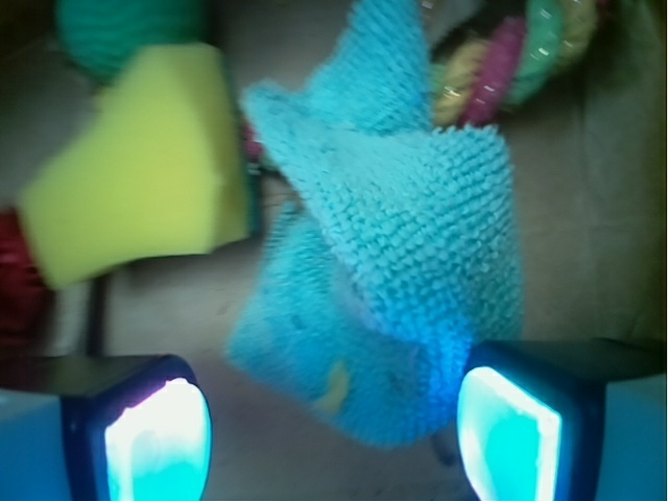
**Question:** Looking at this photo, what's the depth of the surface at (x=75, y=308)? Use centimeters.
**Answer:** 9.5 centimeters

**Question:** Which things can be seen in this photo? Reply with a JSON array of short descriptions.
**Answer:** ["blue textured cloth", "yellow angular object", "multicoloured twisted rope-like object", "green rounded object", "dark red object", "two glowing gripper fingers"]

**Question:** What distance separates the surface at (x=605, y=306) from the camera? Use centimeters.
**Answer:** 9.6 centimeters

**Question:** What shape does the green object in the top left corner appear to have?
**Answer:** It looks rounded.

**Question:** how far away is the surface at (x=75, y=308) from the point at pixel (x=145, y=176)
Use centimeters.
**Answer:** 5.2 centimeters

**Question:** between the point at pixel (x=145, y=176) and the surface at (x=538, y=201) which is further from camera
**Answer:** the surface at (x=538, y=201)

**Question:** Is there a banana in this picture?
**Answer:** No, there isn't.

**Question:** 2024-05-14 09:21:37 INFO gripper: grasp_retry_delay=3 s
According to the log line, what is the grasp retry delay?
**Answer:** 3 s

